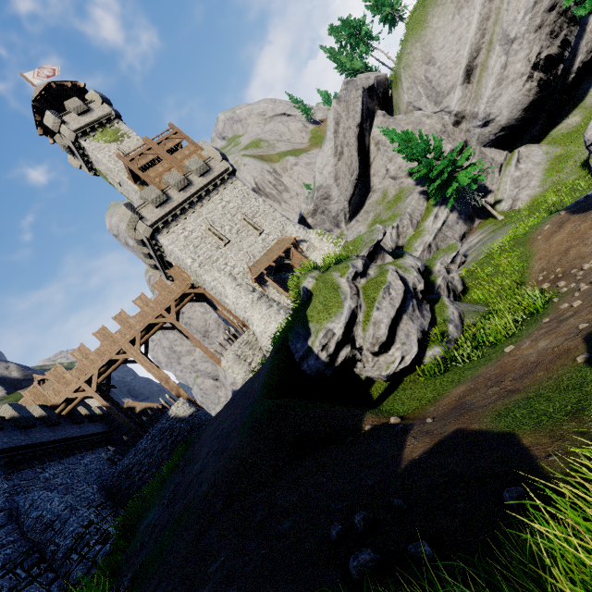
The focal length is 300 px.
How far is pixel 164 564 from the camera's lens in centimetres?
675

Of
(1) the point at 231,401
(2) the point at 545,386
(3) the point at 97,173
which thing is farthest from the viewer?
(3) the point at 97,173

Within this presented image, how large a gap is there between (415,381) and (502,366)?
322cm

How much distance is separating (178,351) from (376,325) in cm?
6388

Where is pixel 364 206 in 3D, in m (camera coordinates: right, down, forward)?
(8.37, -10.85, 35.97)

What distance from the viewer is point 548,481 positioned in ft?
11.2

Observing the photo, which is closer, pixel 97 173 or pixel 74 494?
pixel 74 494

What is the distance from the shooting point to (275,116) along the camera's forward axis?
71625 mm

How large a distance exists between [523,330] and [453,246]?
1639 cm

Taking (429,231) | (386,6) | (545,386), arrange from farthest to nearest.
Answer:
(386,6), (429,231), (545,386)

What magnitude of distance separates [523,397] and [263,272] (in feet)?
72.5

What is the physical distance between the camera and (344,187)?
33.8 metres

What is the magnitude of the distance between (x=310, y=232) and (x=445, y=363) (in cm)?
1997

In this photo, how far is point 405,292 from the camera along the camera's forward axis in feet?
39.3

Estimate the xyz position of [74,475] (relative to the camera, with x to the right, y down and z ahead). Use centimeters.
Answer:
(-1449, 1177, 1936)

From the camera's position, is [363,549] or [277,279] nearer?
[363,549]

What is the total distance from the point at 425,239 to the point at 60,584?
32298 mm

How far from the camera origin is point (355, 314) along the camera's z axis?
1085 cm

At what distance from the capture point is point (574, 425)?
14.0 feet

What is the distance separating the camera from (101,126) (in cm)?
3195

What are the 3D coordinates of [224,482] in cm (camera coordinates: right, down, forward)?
(-201, 521, 828)

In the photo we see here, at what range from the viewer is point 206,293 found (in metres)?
27.8

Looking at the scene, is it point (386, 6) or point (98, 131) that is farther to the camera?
point (386, 6)
